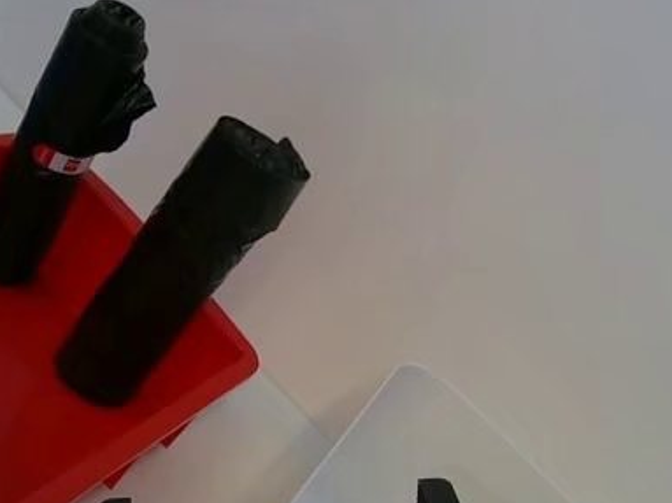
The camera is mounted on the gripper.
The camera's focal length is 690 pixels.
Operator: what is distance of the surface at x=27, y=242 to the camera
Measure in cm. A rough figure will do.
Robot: 35 centimetres
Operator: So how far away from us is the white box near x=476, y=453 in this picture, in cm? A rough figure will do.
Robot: 37 centimetres
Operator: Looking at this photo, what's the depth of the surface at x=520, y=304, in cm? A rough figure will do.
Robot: 40 centimetres
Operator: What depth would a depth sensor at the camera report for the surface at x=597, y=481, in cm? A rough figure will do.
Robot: 40 centimetres
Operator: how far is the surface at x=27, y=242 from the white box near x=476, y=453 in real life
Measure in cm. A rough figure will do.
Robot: 26 centimetres
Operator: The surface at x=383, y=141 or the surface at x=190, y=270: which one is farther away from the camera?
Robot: the surface at x=383, y=141
